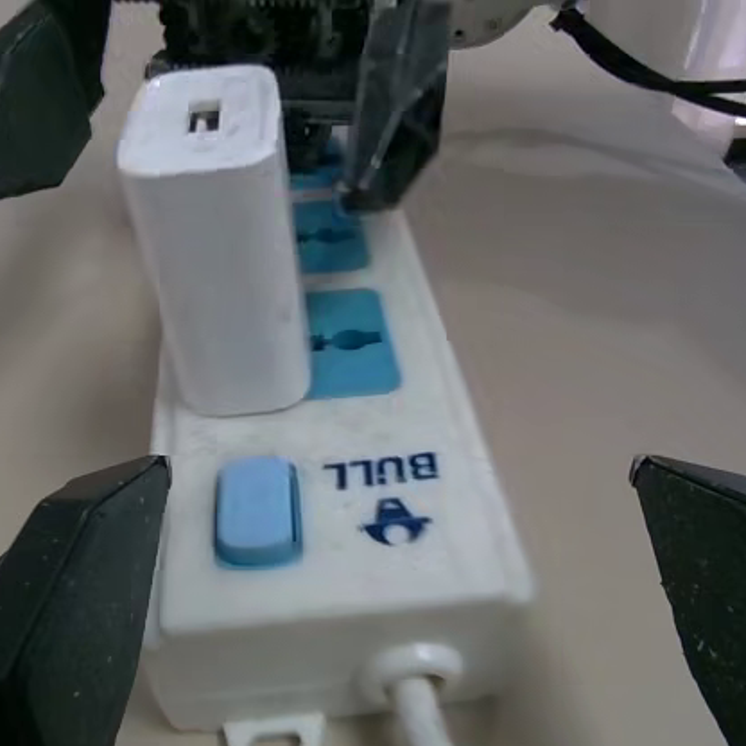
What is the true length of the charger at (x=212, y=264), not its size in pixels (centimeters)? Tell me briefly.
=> Around 5.8 cm, longest side.
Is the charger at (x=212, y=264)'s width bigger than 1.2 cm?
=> Yes
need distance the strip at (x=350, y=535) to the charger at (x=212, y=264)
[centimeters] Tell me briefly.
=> It comes to 4.6 cm.
